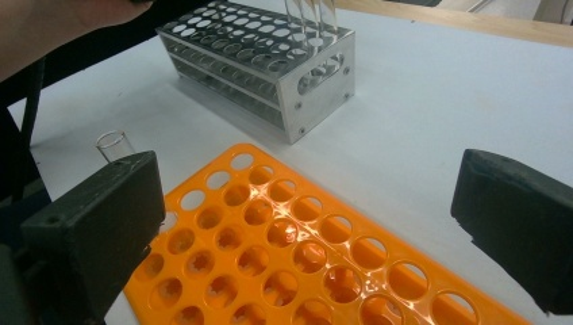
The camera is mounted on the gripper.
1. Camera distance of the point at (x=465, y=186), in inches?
3.1 in or so.
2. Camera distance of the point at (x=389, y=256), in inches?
6.0 in or so.
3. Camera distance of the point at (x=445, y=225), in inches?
8.2 in or so.
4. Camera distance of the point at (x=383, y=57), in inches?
14.7 in or so.
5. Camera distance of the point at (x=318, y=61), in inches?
10.4 in or so.
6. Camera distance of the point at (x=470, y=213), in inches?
3.1 in or so.
